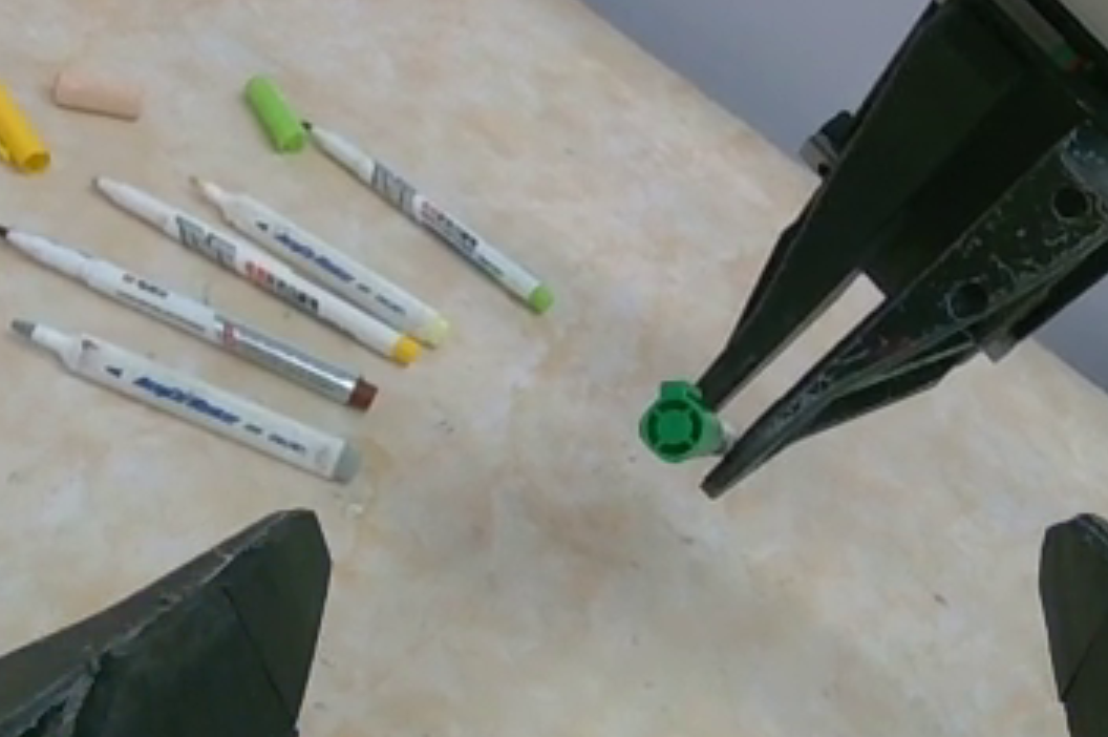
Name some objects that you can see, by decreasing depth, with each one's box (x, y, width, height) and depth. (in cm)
white marker: [305, 123, 249, 192], 52.3 cm
white marker: [192, 180, 258, 166], 46.2 cm
white marker: [94, 180, 325, 185], 44.2 cm
white marker: [13, 321, 346, 161], 38.0 cm

